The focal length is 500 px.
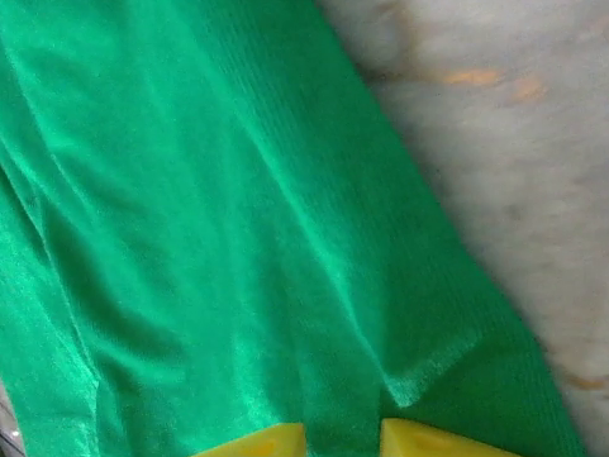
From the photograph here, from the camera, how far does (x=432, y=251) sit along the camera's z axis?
0.231 ft

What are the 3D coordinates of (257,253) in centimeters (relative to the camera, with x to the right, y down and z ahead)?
(-0.9, 0.5, 9.6)

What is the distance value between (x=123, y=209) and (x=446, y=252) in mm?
83

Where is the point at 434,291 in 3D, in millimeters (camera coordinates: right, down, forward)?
(19, 9, 72)

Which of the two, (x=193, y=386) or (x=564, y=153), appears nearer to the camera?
(x=564, y=153)

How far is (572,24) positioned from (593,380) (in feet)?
0.144

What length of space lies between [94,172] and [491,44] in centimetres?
9.9

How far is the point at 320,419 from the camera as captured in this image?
0.097m

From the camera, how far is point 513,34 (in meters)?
0.055

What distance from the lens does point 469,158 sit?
0.208 ft

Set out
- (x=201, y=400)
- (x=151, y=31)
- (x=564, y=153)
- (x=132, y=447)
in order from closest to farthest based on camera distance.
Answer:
1. (x=564, y=153)
2. (x=151, y=31)
3. (x=201, y=400)
4. (x=132, y=447)

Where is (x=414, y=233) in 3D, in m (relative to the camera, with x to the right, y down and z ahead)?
(0.016, 0.001, 0.071)

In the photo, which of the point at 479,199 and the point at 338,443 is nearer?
the point at 479,199

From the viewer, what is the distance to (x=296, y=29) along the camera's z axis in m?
0.073

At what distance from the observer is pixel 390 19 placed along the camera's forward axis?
6.5cm

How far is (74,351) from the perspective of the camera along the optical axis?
0.569 ft

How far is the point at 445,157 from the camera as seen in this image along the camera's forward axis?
0.216 feet

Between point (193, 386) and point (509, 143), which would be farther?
point (193, 386)

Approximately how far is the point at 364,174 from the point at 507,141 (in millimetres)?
21

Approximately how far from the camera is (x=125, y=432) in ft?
0.509

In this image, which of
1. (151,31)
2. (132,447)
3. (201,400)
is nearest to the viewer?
(151,31)

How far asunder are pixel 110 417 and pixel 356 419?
10.0 cm
